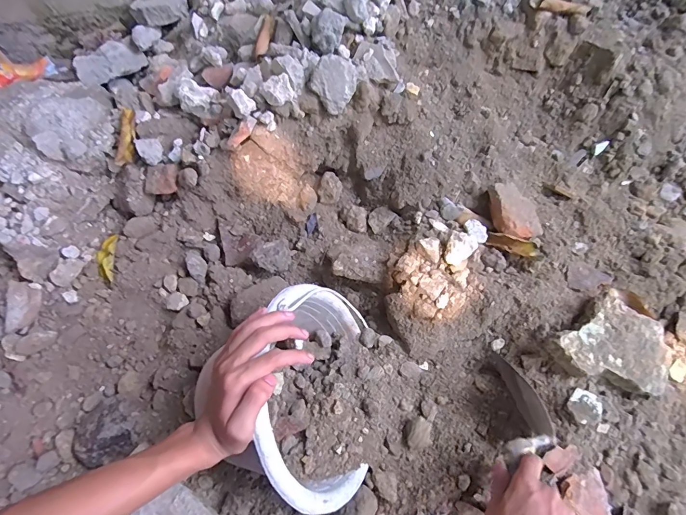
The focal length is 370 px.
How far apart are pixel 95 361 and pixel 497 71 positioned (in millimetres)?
849

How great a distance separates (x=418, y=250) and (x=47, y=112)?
2.097 ft

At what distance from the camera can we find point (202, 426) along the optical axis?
36.8 centimetres

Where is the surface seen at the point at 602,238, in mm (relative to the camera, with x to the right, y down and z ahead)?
(439, -32, 633)

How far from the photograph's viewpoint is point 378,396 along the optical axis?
516mm

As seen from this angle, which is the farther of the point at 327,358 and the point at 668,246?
the point at 668,246

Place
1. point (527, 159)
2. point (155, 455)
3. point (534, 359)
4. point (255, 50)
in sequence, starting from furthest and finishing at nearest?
point (527, 159) > point (255, 50) > point (534, 359) > point (155, 455)

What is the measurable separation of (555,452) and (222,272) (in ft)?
1.78

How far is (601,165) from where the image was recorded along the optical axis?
669 mm

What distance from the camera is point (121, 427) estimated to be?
0.52 m

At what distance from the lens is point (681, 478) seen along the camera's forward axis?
0.48 meters

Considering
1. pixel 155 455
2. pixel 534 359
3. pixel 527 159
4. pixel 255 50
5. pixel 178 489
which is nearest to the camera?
pixel 155 455

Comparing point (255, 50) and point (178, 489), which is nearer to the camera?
point (178, 489)

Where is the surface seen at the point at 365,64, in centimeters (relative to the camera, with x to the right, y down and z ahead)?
(3.4, -29.4, 57.1)

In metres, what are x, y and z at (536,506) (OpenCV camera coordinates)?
(0.185, 0.237, 0.357)

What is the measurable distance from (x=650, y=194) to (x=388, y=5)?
558 millimetres

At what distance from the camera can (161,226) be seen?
63.9 cm

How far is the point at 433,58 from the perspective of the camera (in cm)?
64.6

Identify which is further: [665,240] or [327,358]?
[665,240]

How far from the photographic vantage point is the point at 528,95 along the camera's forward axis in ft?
2.28

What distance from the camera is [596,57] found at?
64.8cm

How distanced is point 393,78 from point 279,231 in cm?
31.1

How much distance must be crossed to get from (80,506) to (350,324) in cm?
35.6
